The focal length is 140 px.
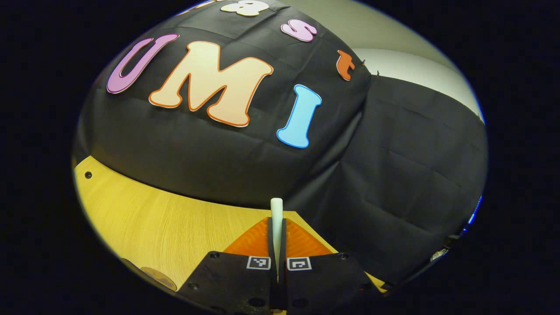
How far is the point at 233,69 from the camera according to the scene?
36.0 cm

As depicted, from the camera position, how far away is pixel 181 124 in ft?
1.15

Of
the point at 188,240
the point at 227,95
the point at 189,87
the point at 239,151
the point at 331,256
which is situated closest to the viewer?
the point at 331,256

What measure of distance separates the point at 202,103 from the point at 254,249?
1.504ft

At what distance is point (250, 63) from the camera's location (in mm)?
376

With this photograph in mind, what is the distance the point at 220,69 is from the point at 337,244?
119.9cm

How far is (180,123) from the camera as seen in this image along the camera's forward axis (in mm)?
348

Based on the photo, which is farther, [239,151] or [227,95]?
[239,151]

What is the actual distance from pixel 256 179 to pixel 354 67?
999 mm

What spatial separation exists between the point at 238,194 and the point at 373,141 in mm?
839

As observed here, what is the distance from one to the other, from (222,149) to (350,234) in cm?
89.2

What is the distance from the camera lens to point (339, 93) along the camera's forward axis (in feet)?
2.15

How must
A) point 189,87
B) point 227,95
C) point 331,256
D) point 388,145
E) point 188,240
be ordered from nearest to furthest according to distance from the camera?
point 331,256
point 188,240
point 189,87
point 227,95
point 388,145

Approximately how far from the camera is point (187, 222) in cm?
30.9

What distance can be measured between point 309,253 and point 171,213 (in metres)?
0.43

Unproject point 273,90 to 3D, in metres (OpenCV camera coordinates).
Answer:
(-0.029, -0.302, 0.473)

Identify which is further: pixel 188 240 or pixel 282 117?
pixel 282 117

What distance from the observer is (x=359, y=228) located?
26.35 inches

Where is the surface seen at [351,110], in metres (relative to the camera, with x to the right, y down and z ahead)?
(0.448, -0.361, 0.763)

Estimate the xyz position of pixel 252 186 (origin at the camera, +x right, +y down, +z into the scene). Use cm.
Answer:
(-12.4, 12.7, 58.9)

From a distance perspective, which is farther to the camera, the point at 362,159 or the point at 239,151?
the point at 362,159

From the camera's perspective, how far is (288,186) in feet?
2.32

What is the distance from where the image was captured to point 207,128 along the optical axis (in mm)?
404
